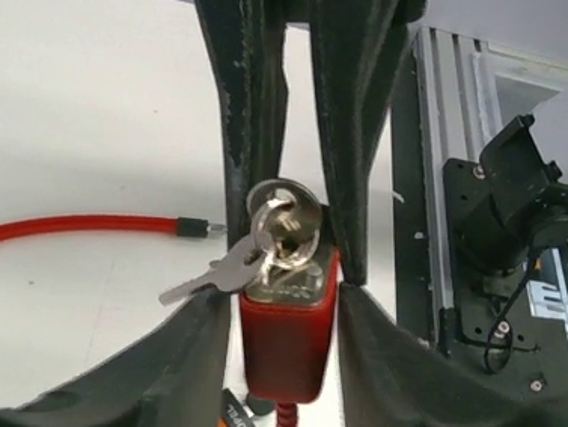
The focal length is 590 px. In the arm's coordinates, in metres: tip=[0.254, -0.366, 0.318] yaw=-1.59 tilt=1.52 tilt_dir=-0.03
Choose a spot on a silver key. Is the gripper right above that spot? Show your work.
Silver key: pixel (238, 267)
Going straight down, the gripper lands at: (279, 287)
Offset right in the image ≈ -0.015 m
Offset up in the image ≈ -0.014 m (as if seen from straight overhead; perspective puts the point's pixel above the landing spot)
Image right, in the arm's axes = (cos(yaw), sin(yaw)) = (cos(-1.59), sin(-1.59)) = (-0.019, -1.000)
Image up, in the arm's axes = (-sin(yaw), cos(yaw)) = (1.000, -0.019)
Move = offset right × image right + offset up × image up = -0.015 × (-0.019, -1.000) + (-0.014) × (1.000, -0.019) = (-0.014, 0.015) m
Target = tip + move = (0.254, -0.366) + (-0.014, 0.015) = (0.240, -0.351) m
Length of the move = √((-0.014)² + 0.015²) = 0.021 m
Lined up (within 0.02 m)? 0.021 ≥ 0.02, so no
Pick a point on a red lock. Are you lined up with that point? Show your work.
Red lock: pixel (288, 311)
Going straight down, the gripper lands at: (279, 287)
Offset right in the image ≈ -0.005 m
Offset up in the image ≈ -0.022 m
Image right, in the arm's axes = (cos(yaw), sin(yaw)) = (cos(-1.59), sin(-1.59)) = (-0.019, -1.000)
Image up, in the arm's axes = (-sin(yaw), cos(yaw)) = (1.000, -0.019)
Move = offset right × image right + offset up × image up = -0.005 × (-0.019, -1.000) + (-0.022) × (1.000, -0.019) = (-0.022, 0.005) m
Target = tip + move = (0.254, -0.366) + (-0.022, 0.005) = (0.232, -0.361) m
Length of the move = √((-0.022)² + 0.005²) = 0.023 m
Lined up (within 0.02 m)? 0.023 ≥ 0.02, so no
